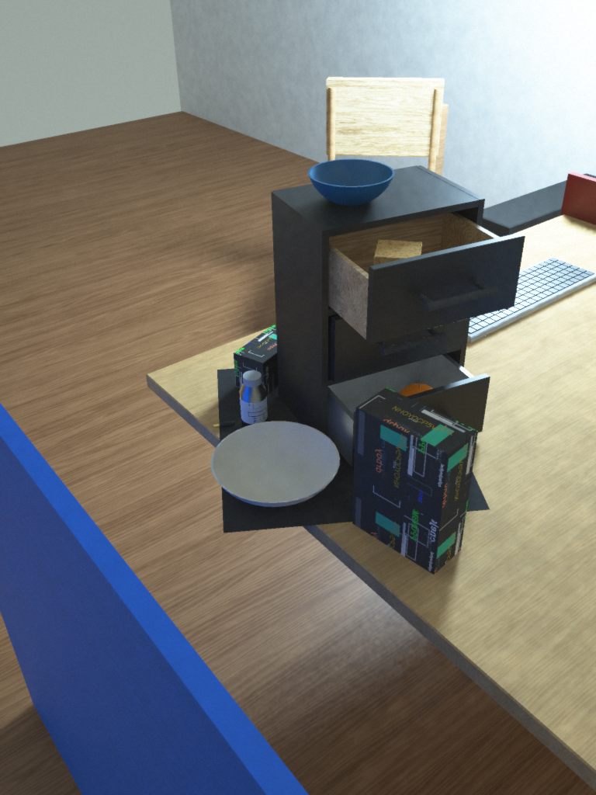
<question>is the box at (412, 477) behind the point at (299, 337) depth-wise
Yes or no?</question>
<answer>No</answer>
<question>Depth estimate for the bottle at (253, 399), please.</question>
<answer>124.0 centimeters</answer>
<question>For this image, determine the depth of the point at (302, 406).</question>
<answer>126.4 centimeters</answer>
<question>how far between the bowl at (351, 177) and the point at (302, 406)</question>
<answer>37.0 centimeters</answer>
